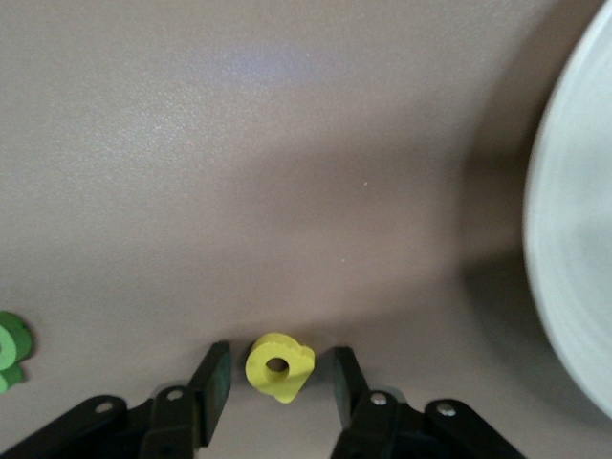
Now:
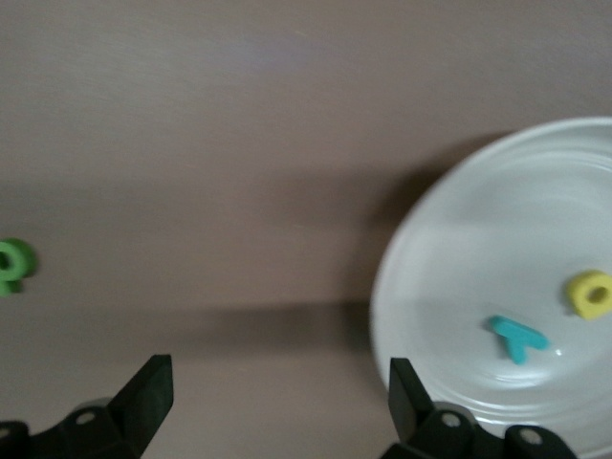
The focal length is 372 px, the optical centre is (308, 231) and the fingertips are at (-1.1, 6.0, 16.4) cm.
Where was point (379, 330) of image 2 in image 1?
[541, 285]
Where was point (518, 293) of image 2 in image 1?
out of view
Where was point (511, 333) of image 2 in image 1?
out of view
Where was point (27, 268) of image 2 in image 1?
[22, 346]
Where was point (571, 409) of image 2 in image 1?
out of view
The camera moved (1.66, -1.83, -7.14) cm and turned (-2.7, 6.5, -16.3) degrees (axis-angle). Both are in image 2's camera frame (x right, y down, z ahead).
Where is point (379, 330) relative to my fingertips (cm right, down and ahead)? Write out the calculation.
In image 1: (541, 285)
Lens distortion: small
Corrected for the turn = (541, 285) rotated by (2.7, -6.5, 16.3) degrees = (465, 318)
Shift in x = 465 - 379 = 86 px
Pixels from centre = 465 - 308 = 157 px
Depth = (focal length * move right - pixels from centre * move ahead) / shift = (372 * 1.66 - 157 * (-7.14)) / 86 = (617.52 - (-1120.98)) / 86 = 1738.5 / 86 = 20.2 cm
Right of the camera = (x - centre x) * depth / focal length = (379 - 308) * 20.2 / 372 = 3.9 cm
Down from the camera = (y - centre y) * depth / focal length = (330 - 231) * 20.2 / 372 = 5.4 cm
From the fingertips = (right, down, depth) - fingertips = (3.9, 5.4, 20.2) - (-1.1, 6.0, 16.4) = (5.0, -0.6, 3.8) cm
Between the fingers? no
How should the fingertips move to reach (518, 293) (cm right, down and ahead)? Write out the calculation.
In image 1: out of view, so can't triangulate
Estimated depth ~ 21.4 cm
Right of the camera ~ 12.3 cm
Down from the camera ~ 3.6 cm
From the fingertips = (right, down, depth) - fingertips = (12.3, 3.6, 21.4) - (-1.1, 6.0, 16.4) = (13.4, -2.4, 5.0) cm
Between the fingers? no
